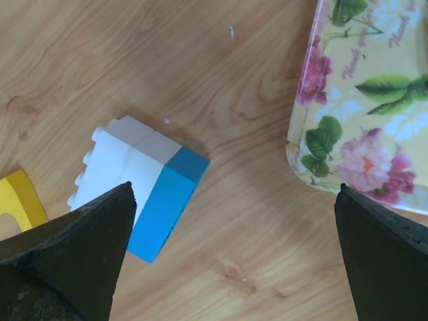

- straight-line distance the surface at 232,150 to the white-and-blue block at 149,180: 5.1cm
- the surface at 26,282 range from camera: 7.5cm
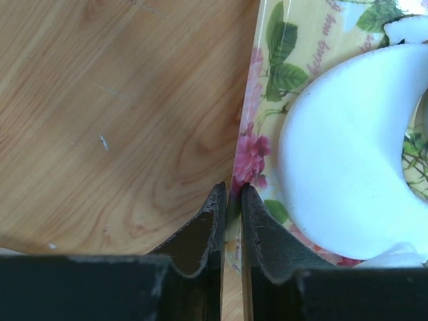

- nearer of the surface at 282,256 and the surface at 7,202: the surface at 282,256
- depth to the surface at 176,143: 14.7cm
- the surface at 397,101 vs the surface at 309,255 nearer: the surface at 309,255
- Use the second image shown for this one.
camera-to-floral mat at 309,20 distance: 12.1cm
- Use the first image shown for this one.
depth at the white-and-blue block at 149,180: 18.9cm
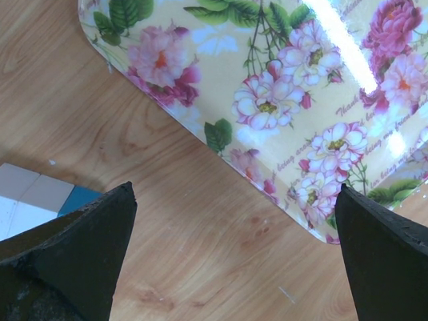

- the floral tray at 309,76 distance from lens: 19.0cm
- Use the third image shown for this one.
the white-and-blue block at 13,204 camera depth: 17.5cm
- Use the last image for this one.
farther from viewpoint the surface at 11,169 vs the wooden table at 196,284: the wooden table at 196,284
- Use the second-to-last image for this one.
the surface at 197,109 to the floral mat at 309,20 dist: 5.4cm
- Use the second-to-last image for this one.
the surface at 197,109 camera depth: 14.1cm
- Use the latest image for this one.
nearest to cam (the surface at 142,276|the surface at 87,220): the surface at 87,220
